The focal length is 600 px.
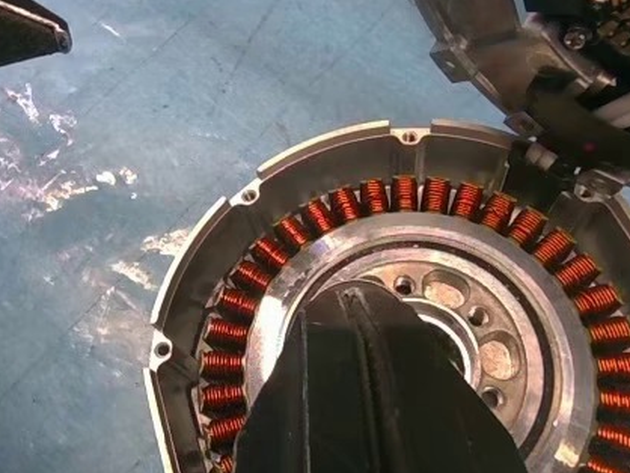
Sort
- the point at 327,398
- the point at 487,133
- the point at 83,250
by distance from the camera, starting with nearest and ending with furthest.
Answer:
the point at 327,398 < the point at 487,133 < the point at 83,250

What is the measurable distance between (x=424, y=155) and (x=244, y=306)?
0.049 m

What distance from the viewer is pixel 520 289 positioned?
0.114 m

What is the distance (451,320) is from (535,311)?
1.6 cm

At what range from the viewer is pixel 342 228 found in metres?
0.124

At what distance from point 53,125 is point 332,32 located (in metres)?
0.088

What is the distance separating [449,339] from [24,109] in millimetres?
141

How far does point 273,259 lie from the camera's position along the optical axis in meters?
0.124

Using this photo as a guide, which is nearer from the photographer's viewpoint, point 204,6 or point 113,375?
point 113,375

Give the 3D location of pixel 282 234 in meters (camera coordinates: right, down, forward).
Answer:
(-0.007, 0.000, 0.126)

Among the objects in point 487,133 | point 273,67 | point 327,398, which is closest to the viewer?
point 327,398

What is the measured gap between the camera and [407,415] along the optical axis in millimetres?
66

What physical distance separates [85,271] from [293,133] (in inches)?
2.66

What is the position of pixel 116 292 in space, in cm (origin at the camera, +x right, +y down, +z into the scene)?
(-5.1, 1.4, 15.0)

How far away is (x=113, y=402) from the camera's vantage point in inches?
5.43

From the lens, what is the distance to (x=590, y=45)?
0.098 meters

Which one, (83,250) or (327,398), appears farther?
(83,250)

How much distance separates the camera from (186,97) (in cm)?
17.4

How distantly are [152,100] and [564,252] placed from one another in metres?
0.119

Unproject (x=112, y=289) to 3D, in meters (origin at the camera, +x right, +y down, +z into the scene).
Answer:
(-0.052, 0.014, 0.150)

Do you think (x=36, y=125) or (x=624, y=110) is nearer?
(x=624, y=110)

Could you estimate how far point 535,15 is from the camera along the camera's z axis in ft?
0.320

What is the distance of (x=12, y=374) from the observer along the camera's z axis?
0.142m
